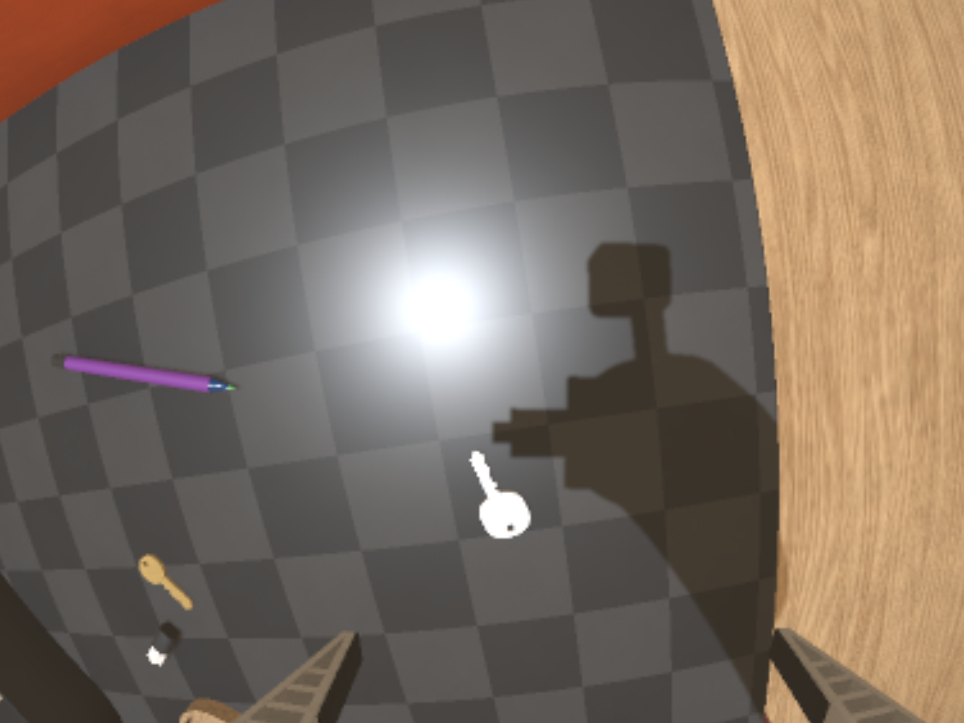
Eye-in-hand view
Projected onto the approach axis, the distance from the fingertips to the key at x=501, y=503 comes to 7 inches.
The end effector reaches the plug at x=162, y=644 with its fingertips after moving 9 inches to the left, 6 inches down and 7 inches forward.
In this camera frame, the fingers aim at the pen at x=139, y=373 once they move up.
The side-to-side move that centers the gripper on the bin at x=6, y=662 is 15 inches to the left.
